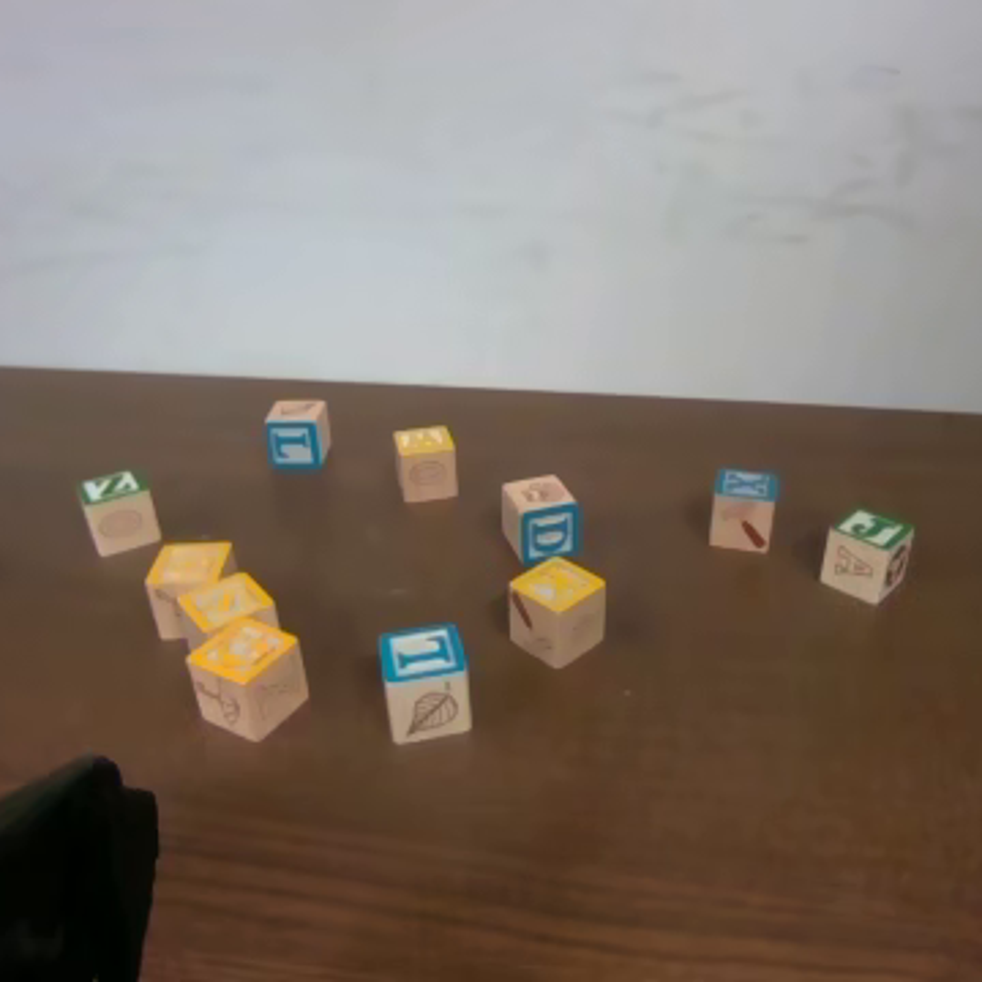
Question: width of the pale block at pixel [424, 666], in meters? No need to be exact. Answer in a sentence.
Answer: The pale block at pixel [424, 666] measures 0.03m across.

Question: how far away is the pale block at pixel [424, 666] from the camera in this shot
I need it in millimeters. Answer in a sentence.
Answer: The pale block at pixel [424, 666] appears at a camera distance of 325mm.

